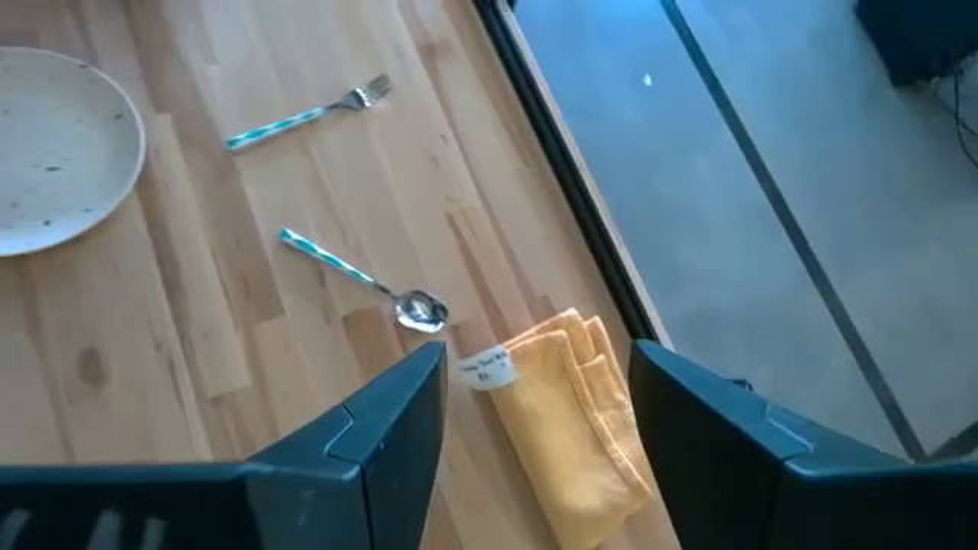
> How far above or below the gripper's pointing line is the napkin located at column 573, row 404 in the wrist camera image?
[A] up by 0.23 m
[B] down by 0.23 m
B
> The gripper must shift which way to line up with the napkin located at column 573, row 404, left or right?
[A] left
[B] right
B
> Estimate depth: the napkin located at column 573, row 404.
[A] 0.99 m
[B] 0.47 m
B
